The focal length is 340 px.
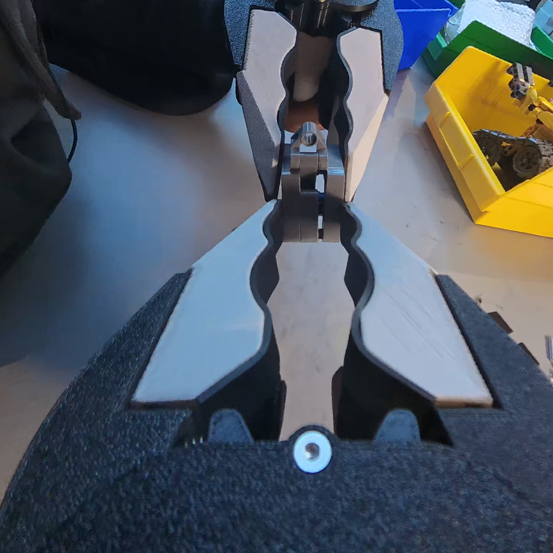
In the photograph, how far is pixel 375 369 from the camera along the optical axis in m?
0.070

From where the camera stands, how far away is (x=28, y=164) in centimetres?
17.5

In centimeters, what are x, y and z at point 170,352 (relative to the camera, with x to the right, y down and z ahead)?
(-2.1, 1.5, 7.7)

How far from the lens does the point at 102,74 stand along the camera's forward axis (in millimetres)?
276

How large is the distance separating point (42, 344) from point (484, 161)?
1.291ft

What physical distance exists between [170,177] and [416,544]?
0.261m

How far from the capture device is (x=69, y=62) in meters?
0.275

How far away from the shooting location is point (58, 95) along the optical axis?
0.198 m

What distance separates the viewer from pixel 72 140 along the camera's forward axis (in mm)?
251

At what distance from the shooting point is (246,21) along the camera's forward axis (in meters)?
0.158

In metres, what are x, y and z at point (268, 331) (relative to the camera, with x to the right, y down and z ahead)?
(-0.001, 0.012, 0.079)

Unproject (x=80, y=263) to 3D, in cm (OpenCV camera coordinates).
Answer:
(-11.1, -1.0, 21.2)

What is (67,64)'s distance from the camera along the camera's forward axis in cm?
27.7

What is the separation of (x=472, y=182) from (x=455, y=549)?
0.367 meters

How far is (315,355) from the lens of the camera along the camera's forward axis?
22.4 centimetres

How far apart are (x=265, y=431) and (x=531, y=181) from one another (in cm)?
30.2

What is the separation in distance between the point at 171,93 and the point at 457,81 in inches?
13.99
